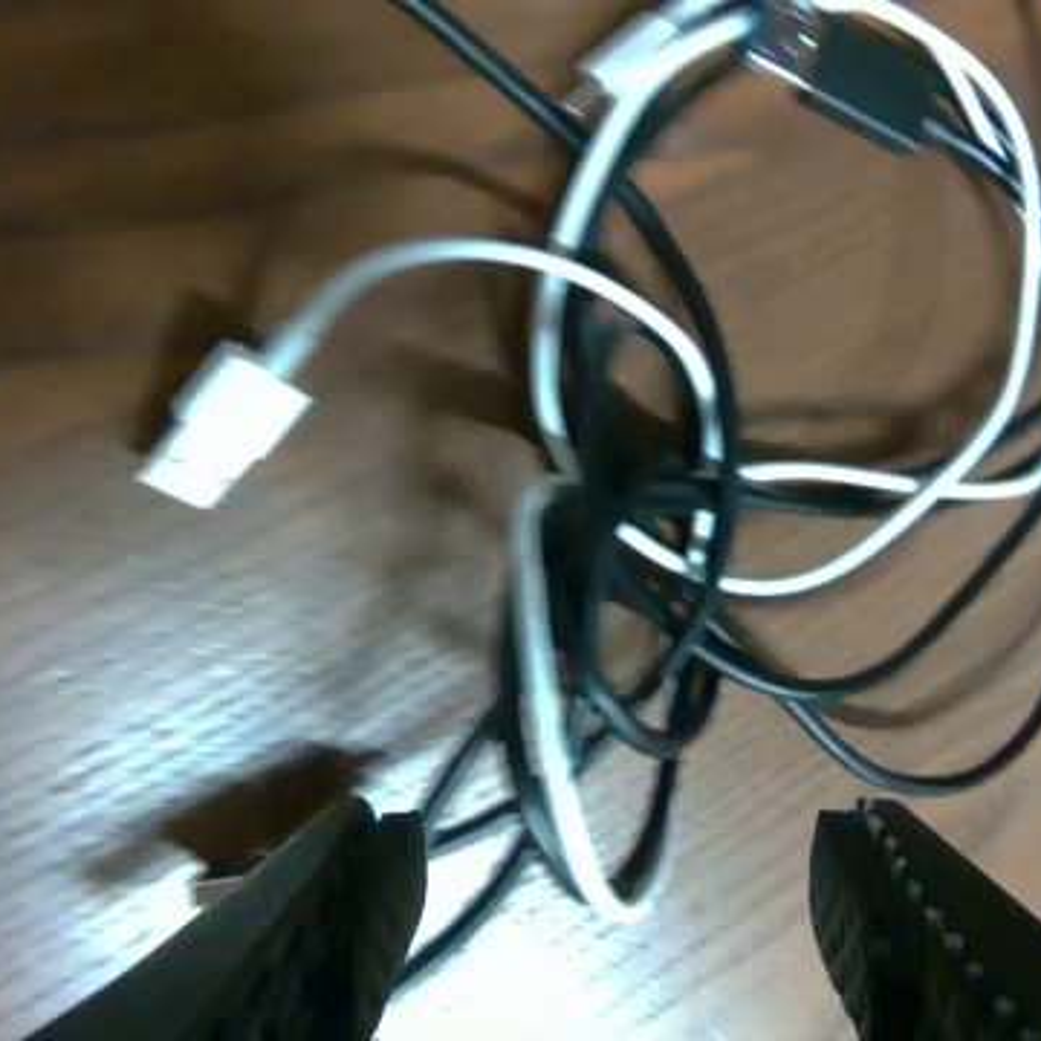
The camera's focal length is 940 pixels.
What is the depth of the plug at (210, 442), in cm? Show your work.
Actual size ≈ 2.6 cm
Edge pixels: (171, 494), (266, 370)
Apparent size = √((266 - 171)² + (494 - 370)²) = 156 px
Depth = focal length × actual size / apparent size = 940 × 2.6 / 156 = 15.7 cm
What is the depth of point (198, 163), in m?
0.15
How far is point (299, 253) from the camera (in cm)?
15.5
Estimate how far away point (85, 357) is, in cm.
14.4
